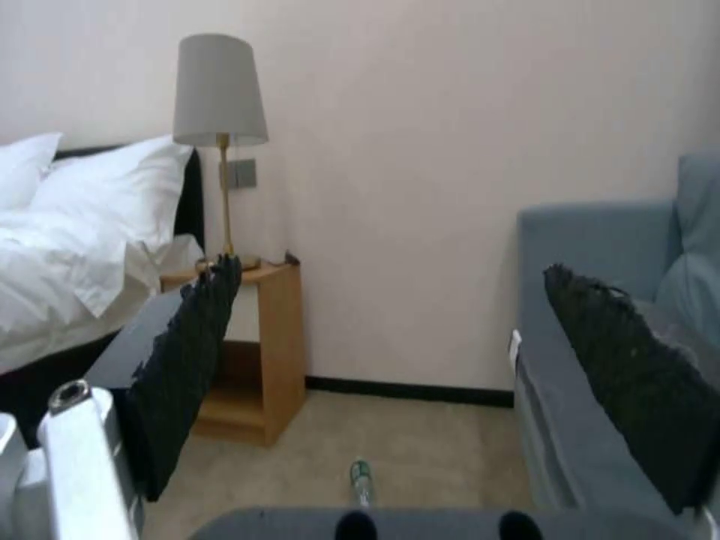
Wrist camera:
**Question:** Camera-wise, the lamp at <220, 97> or the bottle at <361, 480>, which is closer?
**Answer:** the bottle

**Question:** From this vantage point, how far off is the wooden nightstand at <277, 345>?
**Answer:** approx. 128 centimeters

**Question:** I need to know which is nearer the camera, pixel <400, 230> or pixel <352, 457>.
**Answer:** pixel <352, 457>

**Question:** What's the camera depth reading for pixel <628, 237>?
**Answer:** approx. 106 centimeters

